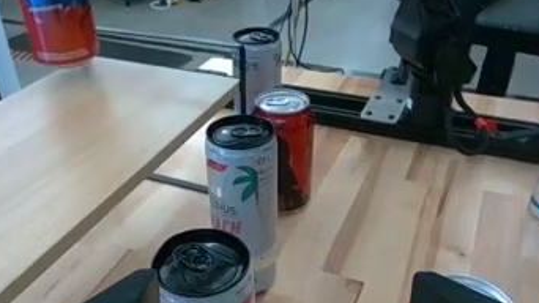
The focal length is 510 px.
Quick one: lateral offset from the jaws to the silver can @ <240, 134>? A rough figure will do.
It's 1 cm left.
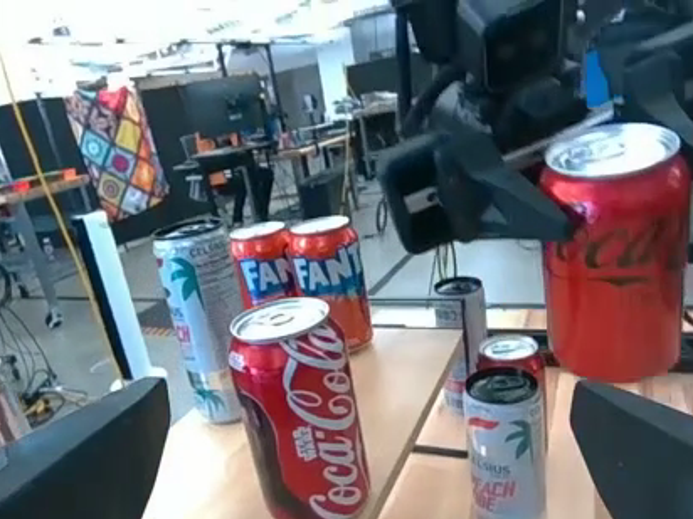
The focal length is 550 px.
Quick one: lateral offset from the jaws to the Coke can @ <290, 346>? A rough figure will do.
It's 3 cm left.
